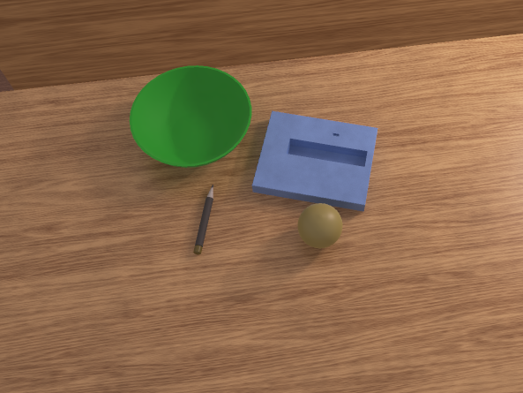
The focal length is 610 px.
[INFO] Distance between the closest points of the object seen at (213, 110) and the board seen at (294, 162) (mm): 30 millimetres
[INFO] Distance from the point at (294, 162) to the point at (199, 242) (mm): 165 millimetres
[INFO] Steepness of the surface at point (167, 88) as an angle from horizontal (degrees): 57°
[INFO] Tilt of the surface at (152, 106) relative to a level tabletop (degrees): 54°
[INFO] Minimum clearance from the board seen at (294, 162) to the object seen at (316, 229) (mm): 17 millimetres
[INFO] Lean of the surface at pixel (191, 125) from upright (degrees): 90°
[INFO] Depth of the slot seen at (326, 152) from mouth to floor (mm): 17 millimetres
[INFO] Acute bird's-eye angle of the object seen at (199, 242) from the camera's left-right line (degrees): 81°
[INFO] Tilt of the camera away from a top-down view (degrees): 28°
